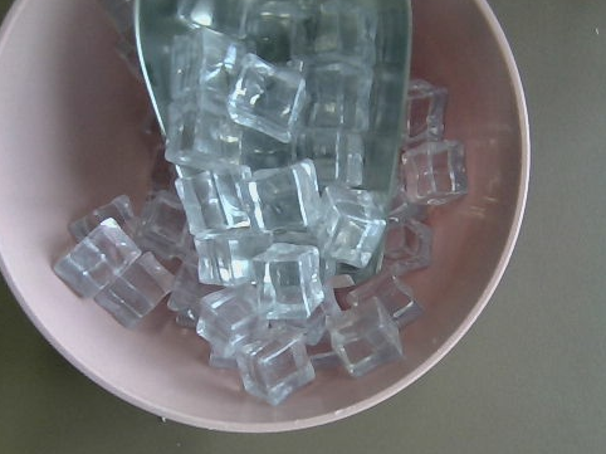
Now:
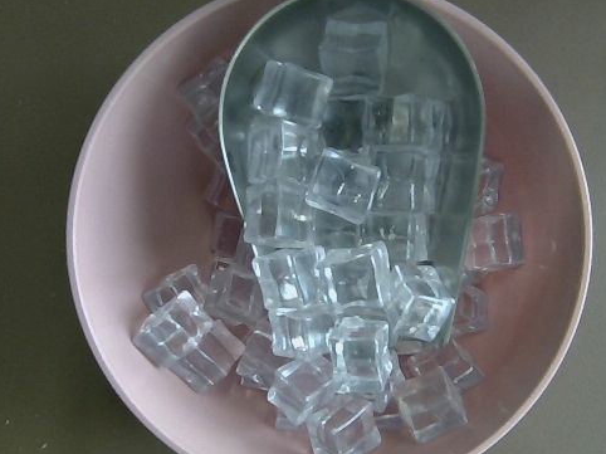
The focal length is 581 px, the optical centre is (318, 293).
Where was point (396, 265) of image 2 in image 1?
[326, 187]
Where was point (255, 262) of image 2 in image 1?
[179, 183]
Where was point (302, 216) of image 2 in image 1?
[230, 138]
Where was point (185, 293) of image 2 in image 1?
[110, 221]
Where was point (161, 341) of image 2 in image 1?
[85, 270]
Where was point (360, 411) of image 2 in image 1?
[290, 343]
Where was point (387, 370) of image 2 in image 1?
[318, 298]
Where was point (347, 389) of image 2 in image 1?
[275, 316]
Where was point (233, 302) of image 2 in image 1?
[163, 232]
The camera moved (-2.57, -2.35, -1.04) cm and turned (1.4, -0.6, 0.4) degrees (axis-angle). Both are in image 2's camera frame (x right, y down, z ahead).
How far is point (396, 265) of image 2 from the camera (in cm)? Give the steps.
In image 1: (326, 187)
Lens distortion: small
Without the rotation = (326, 187) rotated by (-1.4, 0.6, -0.4) degrees = (331, 202)
Disparity in x = 331 - 396 = -65 px
Pixels from centre = 331 - 318 = 13 px
Depth = (focal length * move right - pixels from centre * move ahead) / disparity = (581 * (-2.57) - 13 * (-1.04)) / (-65) = (-1493.17 - (-13.52)) / (-65) = -1479.65 / (-65) = 22.8 cm
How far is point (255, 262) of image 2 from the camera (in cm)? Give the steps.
In image 1: (179, 183)
Lens distortion: small
Without the rotation = (179, 183) rotated by (-1.4, 0.6, -0.4) degrees = (185, 199)
Disparity in x = 185 - 255 = -70 px
Pixels from centre = 185 - 318 = -133 px
Depth = (focal length * move right - pixels from centre * move ahead) / disparity = (581 * (-2.57) - (-133) * (-1.04)) / (-70) = (-1493.17 - 138.32) / (-70) = -1631.49 / (-70) = 23.3 cm
